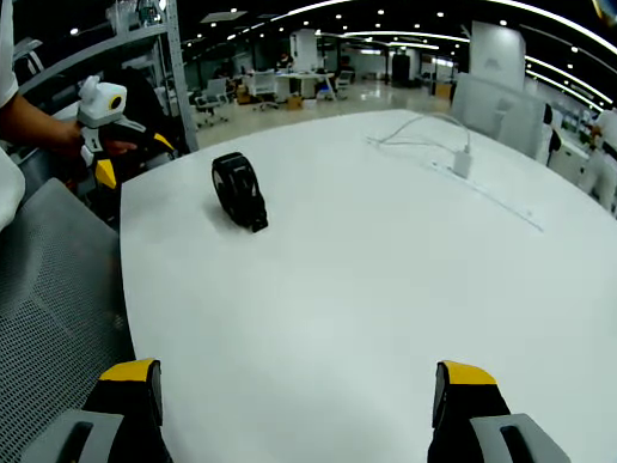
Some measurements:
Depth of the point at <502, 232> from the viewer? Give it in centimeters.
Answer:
28.9
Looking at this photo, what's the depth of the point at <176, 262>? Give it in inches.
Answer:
10.6
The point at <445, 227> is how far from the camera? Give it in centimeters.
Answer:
30.1
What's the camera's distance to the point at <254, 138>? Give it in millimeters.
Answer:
627
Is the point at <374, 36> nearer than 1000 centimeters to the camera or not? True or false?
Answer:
true
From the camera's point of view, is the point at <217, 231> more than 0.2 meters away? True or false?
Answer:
true
